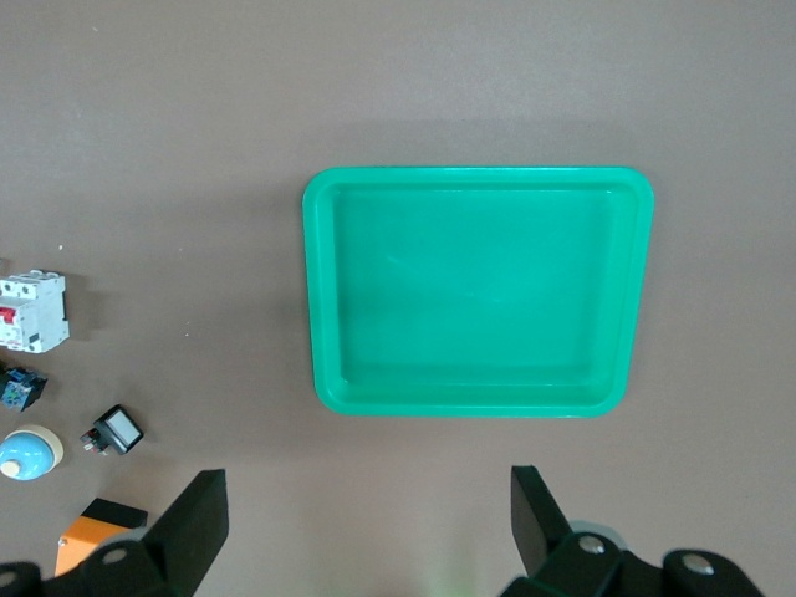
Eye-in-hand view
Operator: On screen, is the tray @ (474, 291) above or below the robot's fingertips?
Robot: above
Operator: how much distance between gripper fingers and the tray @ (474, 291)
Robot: about 35.6cm
